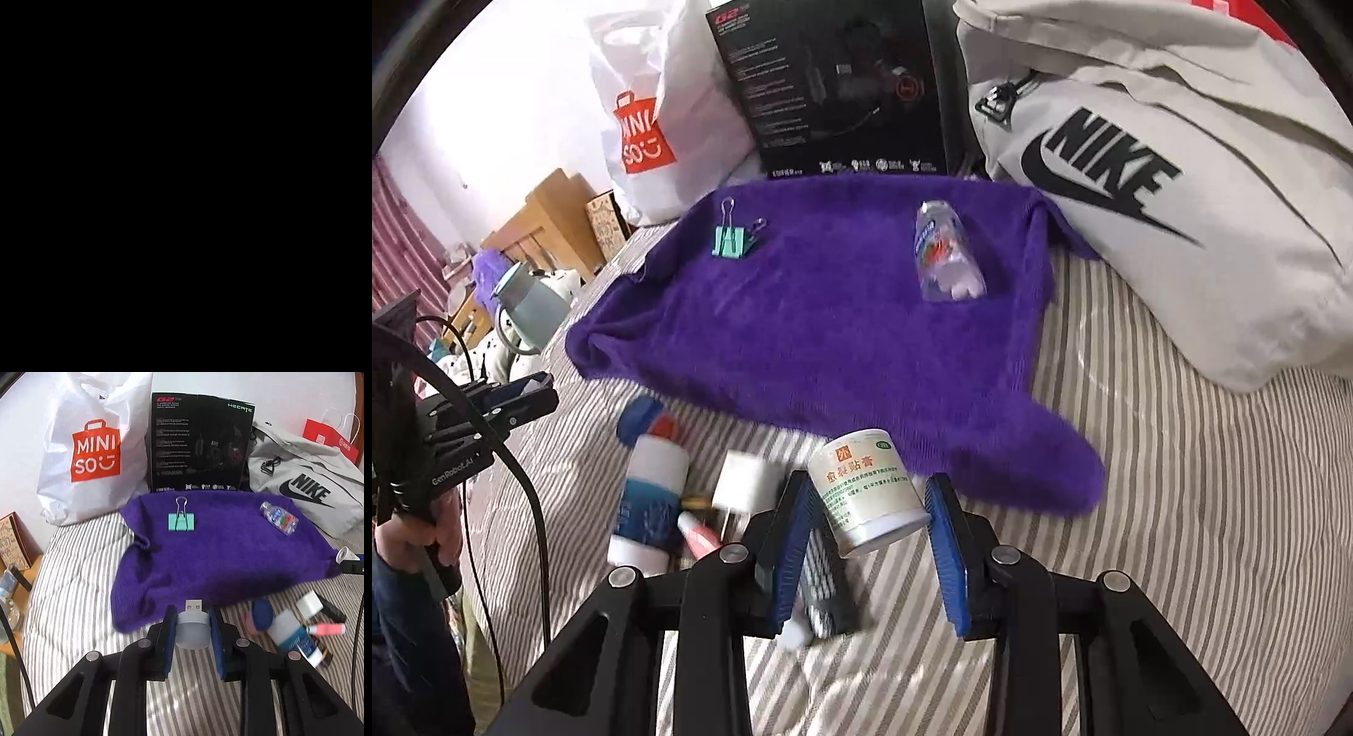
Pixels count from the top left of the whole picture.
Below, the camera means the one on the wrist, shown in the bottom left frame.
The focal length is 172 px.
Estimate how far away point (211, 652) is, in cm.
16.4
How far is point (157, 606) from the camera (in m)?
0.175
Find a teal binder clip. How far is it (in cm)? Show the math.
Position in the image: (181, 520)
Endpoints: (168, 514), (193, 514)
Size in pixels = 193 - 168 = 25 px
Real size ≈ 4.1 cm
Distance from the camera = focal length × real size / size in pixels = 172 × 4.1 / 25 = 28.2 cm
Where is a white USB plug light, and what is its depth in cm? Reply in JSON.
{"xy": [192, 627], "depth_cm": 10.2}
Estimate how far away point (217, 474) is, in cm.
34.4
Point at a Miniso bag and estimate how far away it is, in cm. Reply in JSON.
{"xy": [94, 447], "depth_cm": 18.4}
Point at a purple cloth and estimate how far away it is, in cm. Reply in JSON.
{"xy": [217, 556], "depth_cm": 24.4}
